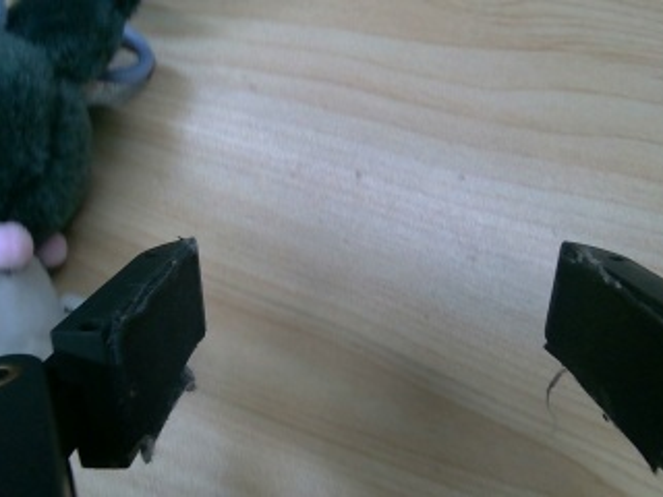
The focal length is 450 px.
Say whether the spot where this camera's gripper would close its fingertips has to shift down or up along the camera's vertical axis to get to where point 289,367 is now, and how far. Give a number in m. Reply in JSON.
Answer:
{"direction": "down", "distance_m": 0.027}

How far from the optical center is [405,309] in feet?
0.434

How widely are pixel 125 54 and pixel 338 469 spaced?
0.477 ft

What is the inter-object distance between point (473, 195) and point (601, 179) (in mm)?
44

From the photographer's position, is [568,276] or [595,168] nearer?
[568,276]

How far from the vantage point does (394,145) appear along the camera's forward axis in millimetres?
145

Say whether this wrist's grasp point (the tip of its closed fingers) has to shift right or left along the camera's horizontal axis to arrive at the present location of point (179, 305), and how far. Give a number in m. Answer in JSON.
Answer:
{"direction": "left", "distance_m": 0.038}

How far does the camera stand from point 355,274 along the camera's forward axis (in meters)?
0.135

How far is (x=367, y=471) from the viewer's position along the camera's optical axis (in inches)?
4.77

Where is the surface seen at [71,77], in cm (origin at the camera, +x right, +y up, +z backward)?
(-6.4, 4.2, -11.2)

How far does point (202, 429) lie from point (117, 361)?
0.069 metres

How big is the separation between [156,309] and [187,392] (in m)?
0.059

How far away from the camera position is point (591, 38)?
158mm

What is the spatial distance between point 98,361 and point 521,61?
6.19 inches

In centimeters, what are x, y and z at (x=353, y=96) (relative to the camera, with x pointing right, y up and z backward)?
(0.7, 5.1, -14.9)

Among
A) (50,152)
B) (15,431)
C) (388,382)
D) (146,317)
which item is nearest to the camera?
(15,431)

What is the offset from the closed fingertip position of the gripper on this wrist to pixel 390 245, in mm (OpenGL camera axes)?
(8, 7, -25)

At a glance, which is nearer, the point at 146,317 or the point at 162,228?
the point at 146,317

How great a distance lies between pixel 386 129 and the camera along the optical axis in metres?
0.147

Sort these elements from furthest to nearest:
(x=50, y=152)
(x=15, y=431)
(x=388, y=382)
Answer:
(x=388, y=382) > (x=50, y=152) > (x=15, y=431)

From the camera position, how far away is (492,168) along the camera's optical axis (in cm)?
14.4

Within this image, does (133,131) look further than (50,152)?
Yes

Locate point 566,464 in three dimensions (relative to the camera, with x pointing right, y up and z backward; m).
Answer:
(0.065, -0.060, -0.123)

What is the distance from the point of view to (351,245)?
0.137 meters

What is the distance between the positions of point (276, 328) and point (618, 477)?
104 mm

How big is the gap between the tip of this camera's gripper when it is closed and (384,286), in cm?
2.3

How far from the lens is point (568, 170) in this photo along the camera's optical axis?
0.145m
